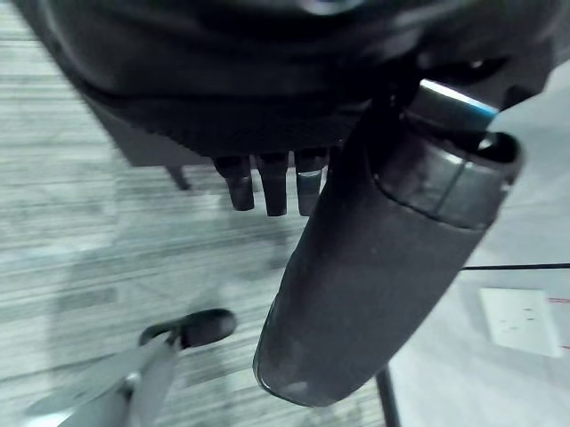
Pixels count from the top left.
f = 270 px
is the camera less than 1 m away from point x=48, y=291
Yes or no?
yes
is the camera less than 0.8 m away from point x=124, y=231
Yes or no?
yes
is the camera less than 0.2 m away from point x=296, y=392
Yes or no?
yes
